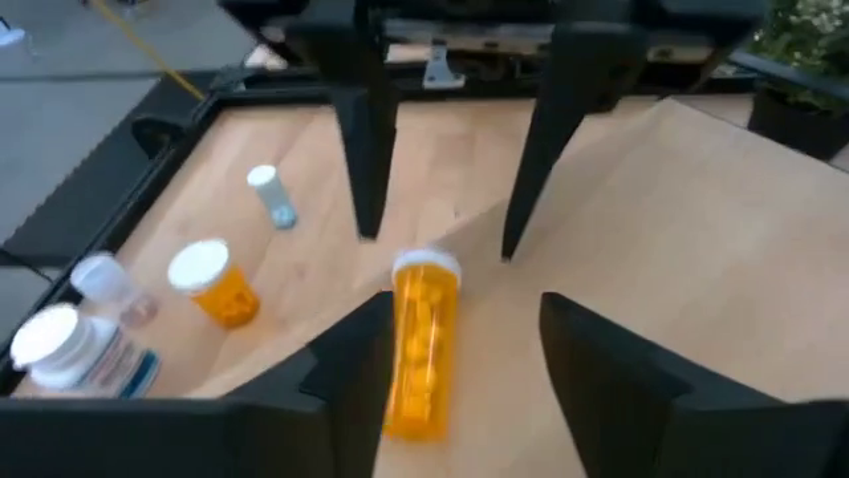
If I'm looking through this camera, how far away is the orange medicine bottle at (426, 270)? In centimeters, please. 15.8
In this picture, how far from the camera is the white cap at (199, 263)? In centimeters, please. 31.1
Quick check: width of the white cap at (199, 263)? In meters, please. 0.046
